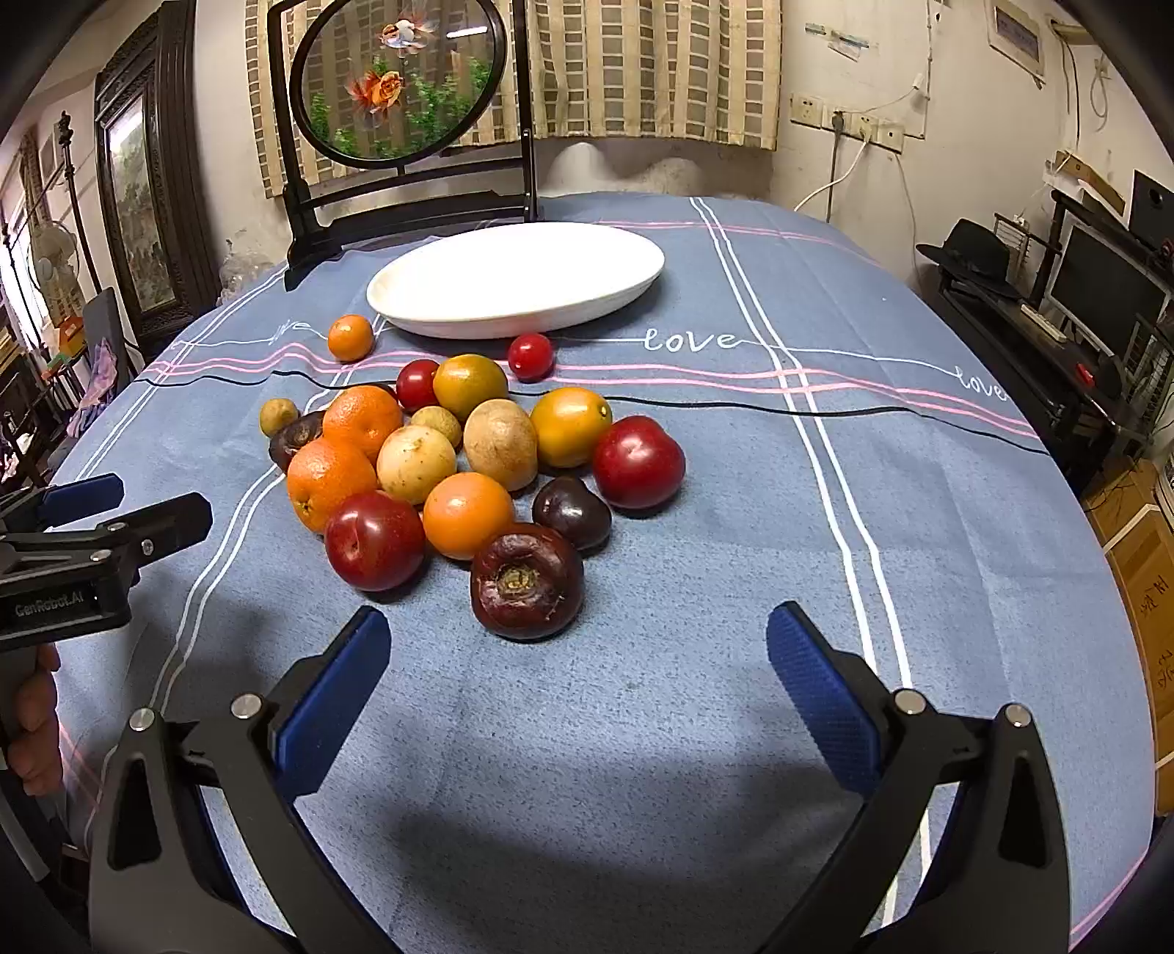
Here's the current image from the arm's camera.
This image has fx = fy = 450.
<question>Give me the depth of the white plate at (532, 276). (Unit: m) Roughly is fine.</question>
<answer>about 0.39 m</answer>
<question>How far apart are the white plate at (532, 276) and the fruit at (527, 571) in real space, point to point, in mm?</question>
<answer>about 326 mm</answer>
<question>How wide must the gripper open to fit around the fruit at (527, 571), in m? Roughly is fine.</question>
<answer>about 0.04 m</answer>
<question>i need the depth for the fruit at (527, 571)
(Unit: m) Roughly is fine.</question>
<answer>about 0.15 m</answer>
